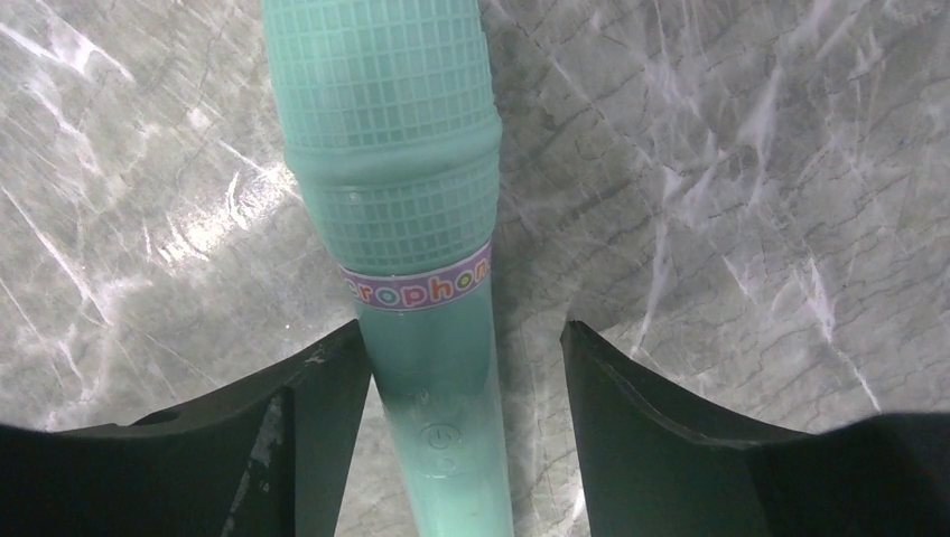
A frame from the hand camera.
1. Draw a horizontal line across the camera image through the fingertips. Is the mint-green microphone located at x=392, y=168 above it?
Yes.
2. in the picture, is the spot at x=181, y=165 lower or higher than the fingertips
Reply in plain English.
In the picture, the spot at x=181, y=165 appears higher than the fingertips.
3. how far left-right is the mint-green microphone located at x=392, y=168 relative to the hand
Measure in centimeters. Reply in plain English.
To line the gripper up with the mint-green microphone located at x=392, y=168, it needs to move 1.0 cm to the left.
